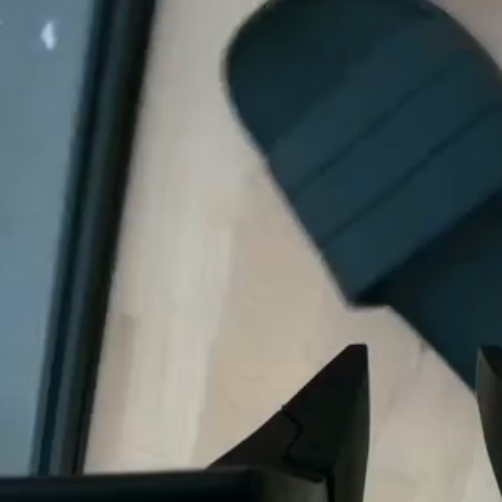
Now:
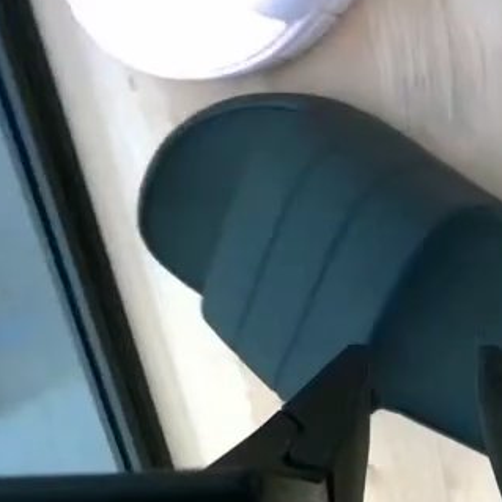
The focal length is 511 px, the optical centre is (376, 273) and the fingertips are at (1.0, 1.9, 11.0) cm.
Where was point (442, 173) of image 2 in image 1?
out of view
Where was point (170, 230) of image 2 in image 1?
[257, 79]
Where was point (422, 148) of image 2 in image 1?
out of view
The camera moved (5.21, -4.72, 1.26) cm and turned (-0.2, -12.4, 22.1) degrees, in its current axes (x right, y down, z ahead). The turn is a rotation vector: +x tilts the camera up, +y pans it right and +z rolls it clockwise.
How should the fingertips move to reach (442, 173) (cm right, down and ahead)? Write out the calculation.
Same point in image 1: out of view, so can't triangulate
Depth by eye ≈ 16.0 cm
Right of the camera = (x − centre x) × depth ÷ focal length = (442 − 376) × 16.0 ÷ 511 = 2.1 cm
Down from the camera = (y − centre y) × depth ÷ focal length = (173 − 273) × 16.0 ÷ 511 = -3.1 cm
From the fingertips = (right, down, depth) − fingertips = (2.1, -3.1, 16.0) − (1.0, 1.9, 11.0) = (1.1, -5.0, 5.0) cm
Is that point where the fingertips would close? no
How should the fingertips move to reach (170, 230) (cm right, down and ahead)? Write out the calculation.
Same point in image 1: (257, 79)
Lens distortion: small
Without the rotation = (257, 79) rotated by (0.2, 12.4, -22.1) degrees = (305, 121)
Parallax in x = 305 − 170 = 135 px
Pixels from centre = 305 − 376 = -71 px
Depth = (focal length × move right − pixels from centre × move ahead) ÷ parallax = (511 × 5.21 − (-71) × 1.26) ÷ 135 = (2662.31 − (-89.46)) ÷ 135 = 2751.77 ÷ 135 = 20.4 cm
Right of the camera = (x − centre x) × depth ÷ focal length = (170 − 376) × 20.4 ÷ 511 = -8.2 cm
Down from the camera = (y − centre y) × depth ÷ focal length = (230 − 273) × 20.4 ÷ 511 = -1.7 cm
From the fingertips = (right, down, depth) − fingertips = (-8.2, -1.7, 20.4) − (1.0, 1.9, 11.0) = (-9.2, -3.6, 9.4) cm
Is that point where the fingertips would close? no
